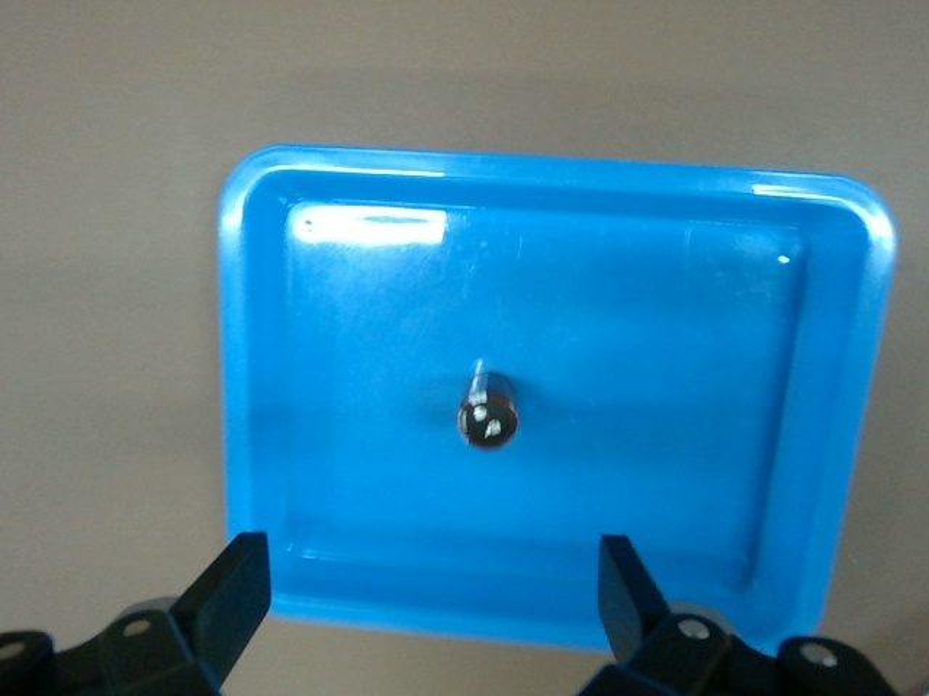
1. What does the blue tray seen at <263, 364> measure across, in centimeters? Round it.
Probably around 33 centimeters.
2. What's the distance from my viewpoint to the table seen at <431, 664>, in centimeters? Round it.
The depth is 36 centimeters.
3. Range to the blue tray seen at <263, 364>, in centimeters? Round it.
Roughly 31 centimeters.
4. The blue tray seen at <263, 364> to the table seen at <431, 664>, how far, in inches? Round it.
Roughly 9 inches in a straight line.
